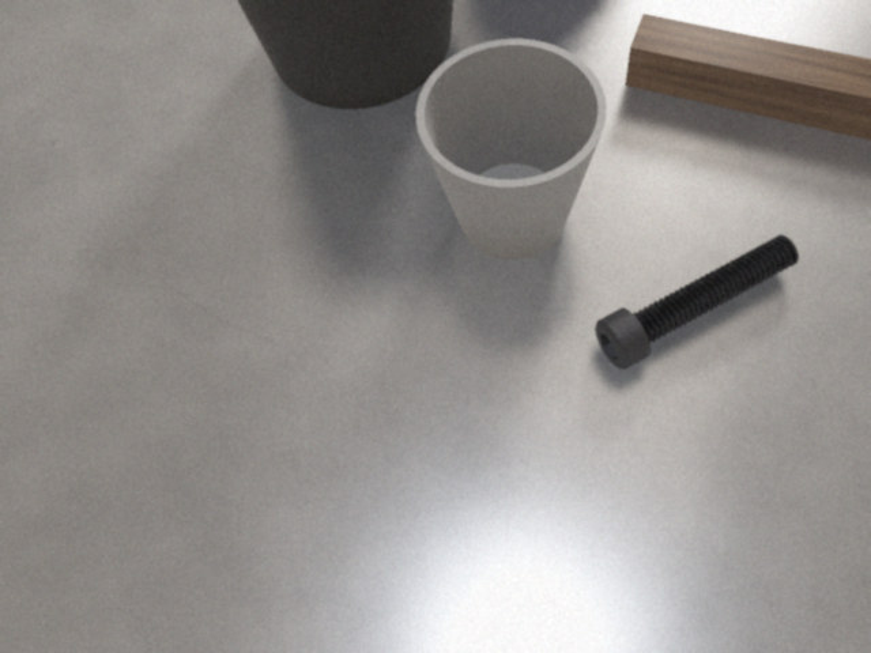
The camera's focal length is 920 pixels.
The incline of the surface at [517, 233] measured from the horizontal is 80 degrees.
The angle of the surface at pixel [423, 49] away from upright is 8 degrees.
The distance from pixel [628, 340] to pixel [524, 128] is 7.4 cm.
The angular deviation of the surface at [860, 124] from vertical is 0 degrees.
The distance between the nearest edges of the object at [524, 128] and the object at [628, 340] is 3.0 cm.
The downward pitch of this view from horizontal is 62 degrees.
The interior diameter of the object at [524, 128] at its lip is 4.6 cm.
